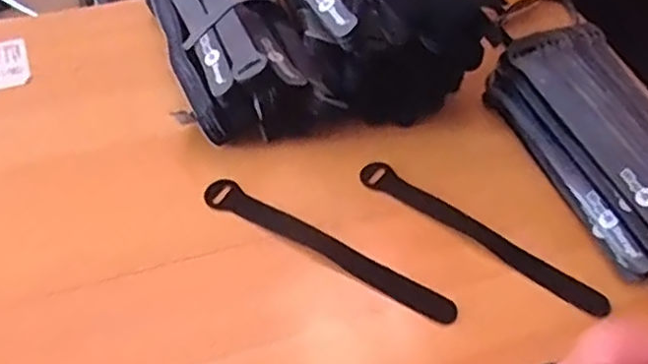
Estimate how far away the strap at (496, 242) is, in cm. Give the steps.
Edges: (363, 167), (611, 310)
True size ≈ 20.8 cm
Size in the image = √((611 - 363)² + (310 - 167)²) = 286 px
Focal length ≈ 670 px
Depth = focal length · true size / size in the image = 670 · 20.8 / 286 = 48.7 cm
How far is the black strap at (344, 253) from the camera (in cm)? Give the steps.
Edges: (208, 188), (457, 314)
True size ≈ 19.7 cm
Size in the image = √((457 - 208)² + (314 - 188)²) = 279 px
Depth = focal length · true size / size in the image = 670 · 19.7 / 279 = 47.3 cm
